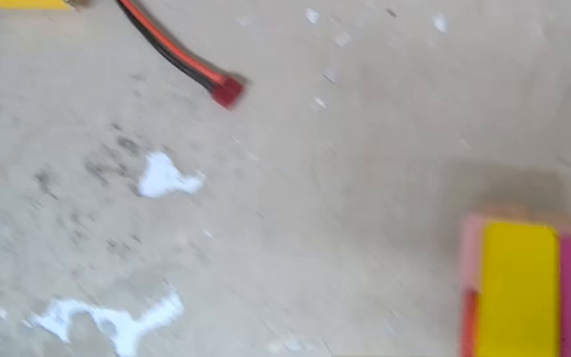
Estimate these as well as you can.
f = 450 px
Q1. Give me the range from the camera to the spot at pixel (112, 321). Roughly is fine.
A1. Close to 0.24 m.

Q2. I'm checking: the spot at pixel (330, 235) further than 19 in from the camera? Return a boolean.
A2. false

